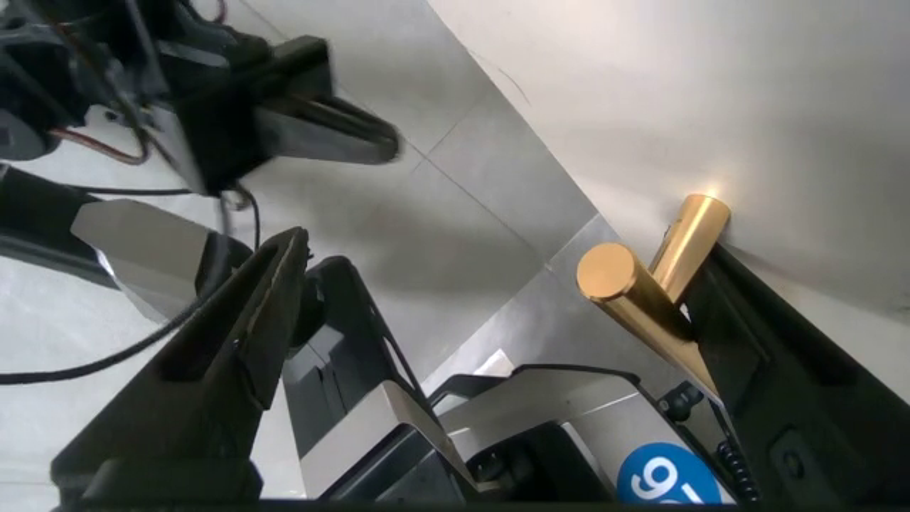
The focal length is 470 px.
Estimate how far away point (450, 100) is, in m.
0.616
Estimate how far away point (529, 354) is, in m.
0.875
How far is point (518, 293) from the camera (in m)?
0.926
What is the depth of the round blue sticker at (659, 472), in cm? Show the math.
Physical size ≈ 9.0 cm
Edge pixels: (619, 472), (711, 472)
Size in pixels = 711 - 619 = 92 px
Depth = focal length · physical size / size in pixels = 470 · 9.0 / 92 = 46.0 cm
